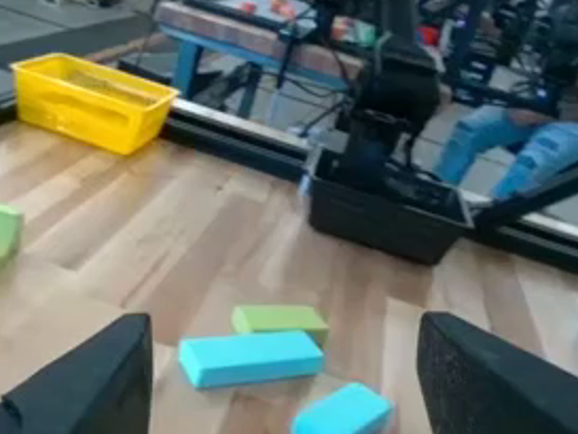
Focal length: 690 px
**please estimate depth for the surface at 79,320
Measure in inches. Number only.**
16

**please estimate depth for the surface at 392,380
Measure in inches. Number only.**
18

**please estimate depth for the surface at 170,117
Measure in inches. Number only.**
32

